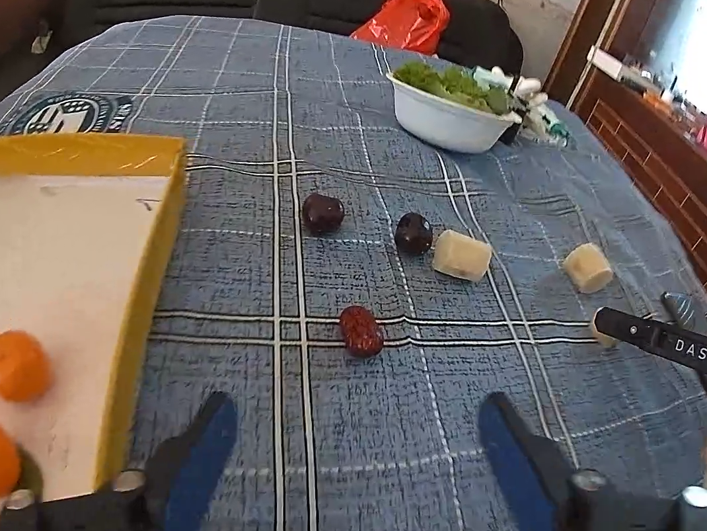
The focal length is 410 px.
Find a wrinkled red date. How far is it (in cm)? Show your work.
Location: (362, 332)
Endpoints: (353, 305), (368, 357)
Apparent span = sqrt((368 - 353)^2 + (357 - 305)^2) = 54 px
Real span ≈ 2.9 cm
Depth = focal length * real span / apparent span = 410 * 2.9 / 54 = 22.0 cm
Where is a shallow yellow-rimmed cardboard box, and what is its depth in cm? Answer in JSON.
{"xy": [143, 301], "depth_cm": 17.4}
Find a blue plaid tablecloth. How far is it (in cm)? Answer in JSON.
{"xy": [394, 506], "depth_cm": 16.6}
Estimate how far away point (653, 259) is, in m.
0.38
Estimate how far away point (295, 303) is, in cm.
23.3
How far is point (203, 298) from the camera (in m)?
0.22
